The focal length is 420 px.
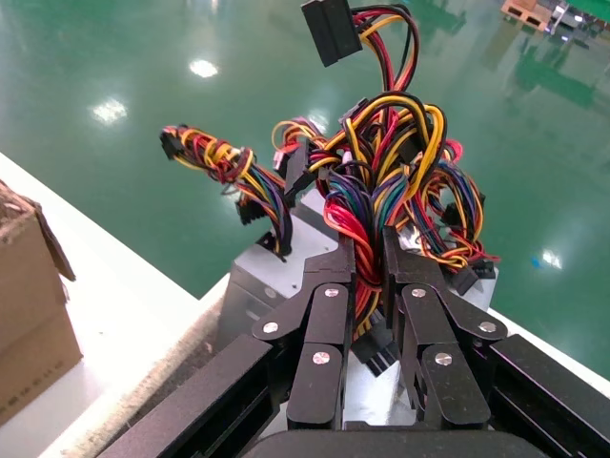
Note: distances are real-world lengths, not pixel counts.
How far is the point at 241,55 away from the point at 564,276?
2.180 meters

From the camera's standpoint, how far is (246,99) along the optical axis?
2270 mm

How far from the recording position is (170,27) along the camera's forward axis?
8.542ft

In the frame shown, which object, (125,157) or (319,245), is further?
(125,157)

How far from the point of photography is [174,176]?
5.720 ft

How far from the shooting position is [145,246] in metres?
1.488

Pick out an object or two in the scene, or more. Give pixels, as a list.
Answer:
- power supply [357, 396]

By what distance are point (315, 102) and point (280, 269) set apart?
2.253 meters

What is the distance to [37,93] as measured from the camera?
6.141ft

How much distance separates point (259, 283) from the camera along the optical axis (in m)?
0.319

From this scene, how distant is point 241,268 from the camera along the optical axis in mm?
320

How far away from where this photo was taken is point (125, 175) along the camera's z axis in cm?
168.8

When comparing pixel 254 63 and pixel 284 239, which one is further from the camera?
pixel 254 63

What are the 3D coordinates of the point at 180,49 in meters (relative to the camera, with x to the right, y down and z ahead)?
(-0.708, -1.031, 2.453)

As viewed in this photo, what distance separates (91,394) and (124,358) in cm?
5.8

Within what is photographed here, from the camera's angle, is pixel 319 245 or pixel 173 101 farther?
pixel 173 101

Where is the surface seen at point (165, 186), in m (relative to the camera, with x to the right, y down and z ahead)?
(-0.549, -0.168, 1.700)

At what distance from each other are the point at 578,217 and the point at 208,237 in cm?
197.9
